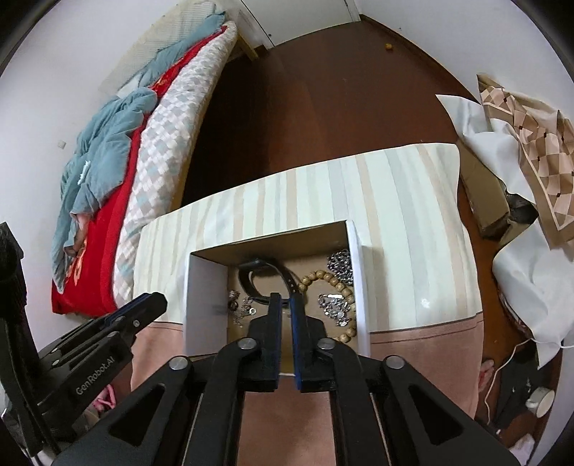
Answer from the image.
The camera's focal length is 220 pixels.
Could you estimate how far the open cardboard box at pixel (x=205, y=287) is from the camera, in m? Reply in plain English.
Approximately 0.252m.
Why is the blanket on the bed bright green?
It's red, not green.
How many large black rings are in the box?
There is one large black ring in the box.
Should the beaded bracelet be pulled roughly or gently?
Gently
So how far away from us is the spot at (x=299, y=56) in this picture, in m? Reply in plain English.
The spot at (x=299, y=56) sits about 1.185m away.
